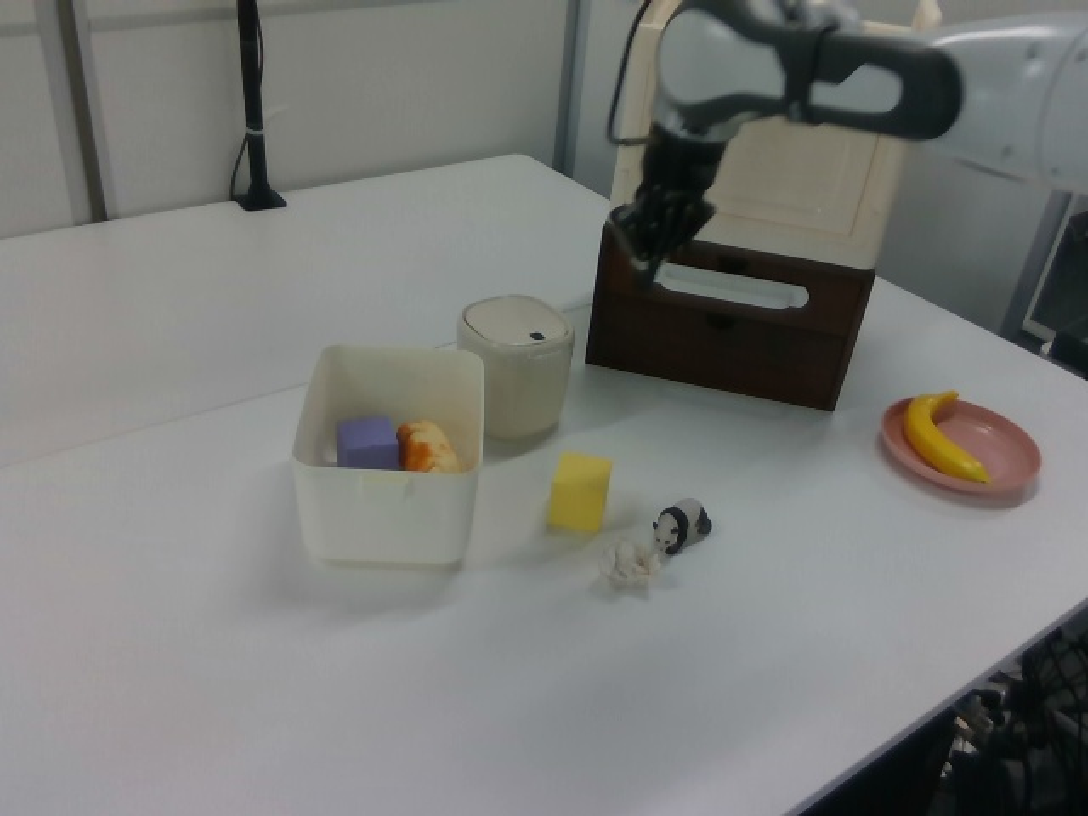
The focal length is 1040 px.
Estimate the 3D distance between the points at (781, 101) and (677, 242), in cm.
32.0
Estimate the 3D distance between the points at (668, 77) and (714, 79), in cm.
4.4
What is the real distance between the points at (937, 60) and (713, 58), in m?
0.17
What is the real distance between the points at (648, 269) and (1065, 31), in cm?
47.7
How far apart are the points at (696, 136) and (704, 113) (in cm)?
15.0
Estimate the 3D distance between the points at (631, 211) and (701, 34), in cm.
24.2
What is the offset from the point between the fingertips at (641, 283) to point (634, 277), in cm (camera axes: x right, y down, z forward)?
-0.8, -0.3, -1.6
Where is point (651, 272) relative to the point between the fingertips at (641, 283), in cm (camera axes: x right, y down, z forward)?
0.9, -0.9, -1.4
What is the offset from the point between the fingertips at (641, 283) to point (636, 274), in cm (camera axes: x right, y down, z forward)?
-0.7, -0.6, -2.0
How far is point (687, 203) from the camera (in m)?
1.02
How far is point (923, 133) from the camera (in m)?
0.69
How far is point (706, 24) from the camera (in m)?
0.77
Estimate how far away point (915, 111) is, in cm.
68.0
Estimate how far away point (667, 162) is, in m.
0.97
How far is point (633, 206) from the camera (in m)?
1.00
